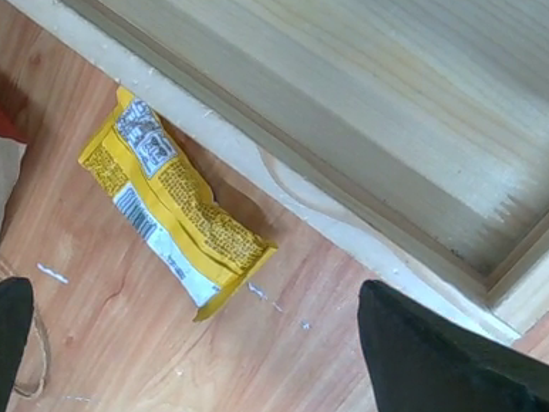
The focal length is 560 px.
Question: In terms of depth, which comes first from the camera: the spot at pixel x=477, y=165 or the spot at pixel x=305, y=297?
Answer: the spot at pixel x=477, y=165

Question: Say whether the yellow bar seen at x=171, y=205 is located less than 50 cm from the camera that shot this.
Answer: yes

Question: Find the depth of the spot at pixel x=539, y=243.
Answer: 22.5 cm

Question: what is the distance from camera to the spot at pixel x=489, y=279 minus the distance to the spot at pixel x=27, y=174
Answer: -9.4 cm

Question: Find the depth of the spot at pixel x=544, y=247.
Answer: 21.7 cm

